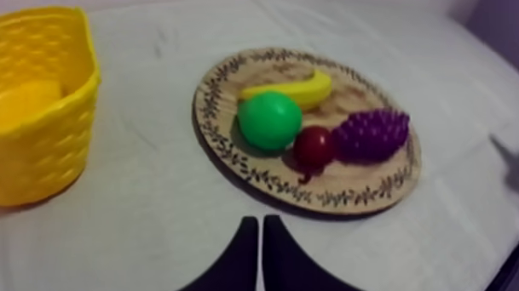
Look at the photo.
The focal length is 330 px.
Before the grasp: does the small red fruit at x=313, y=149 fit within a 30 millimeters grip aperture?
No.

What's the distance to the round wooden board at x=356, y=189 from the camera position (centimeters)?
Somewhere near 37 centimeters.

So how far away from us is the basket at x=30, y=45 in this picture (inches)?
About 14 inches from the camera.

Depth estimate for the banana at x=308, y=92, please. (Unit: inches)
17 inches from the camera.

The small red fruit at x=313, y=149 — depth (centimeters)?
Estimated at 35 centimeters.

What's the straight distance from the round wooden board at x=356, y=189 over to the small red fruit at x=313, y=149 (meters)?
Roughly 0.07 meters.

